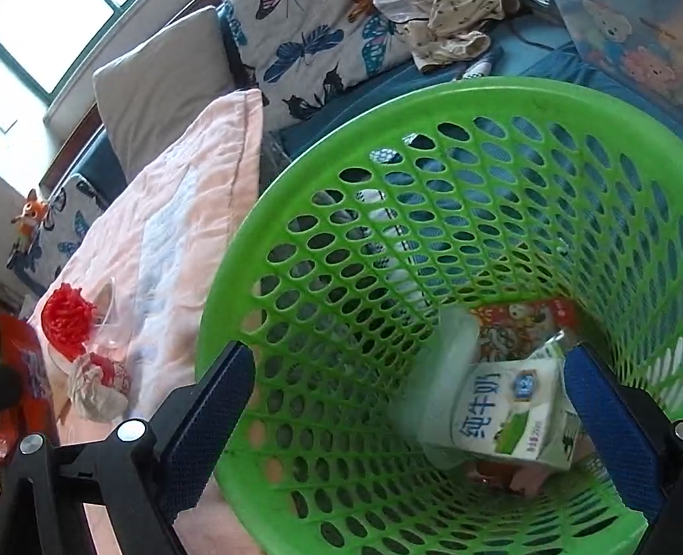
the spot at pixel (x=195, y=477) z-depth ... 8 cm
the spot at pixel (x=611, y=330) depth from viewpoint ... 27 cm
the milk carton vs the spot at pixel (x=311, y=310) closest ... the milk carton
